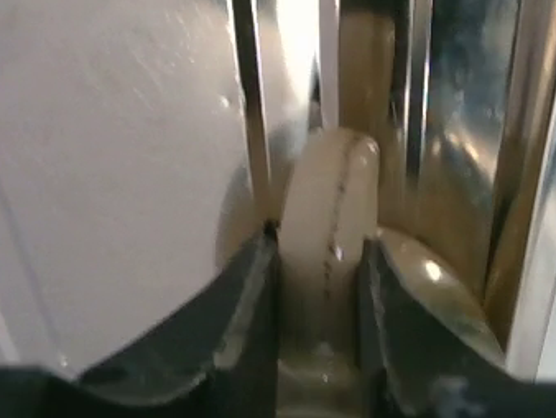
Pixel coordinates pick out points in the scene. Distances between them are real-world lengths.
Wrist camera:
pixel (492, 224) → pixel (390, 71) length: 5.6cm.
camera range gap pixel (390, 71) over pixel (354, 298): 3.1cm.
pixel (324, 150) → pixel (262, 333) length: 6.8cm.
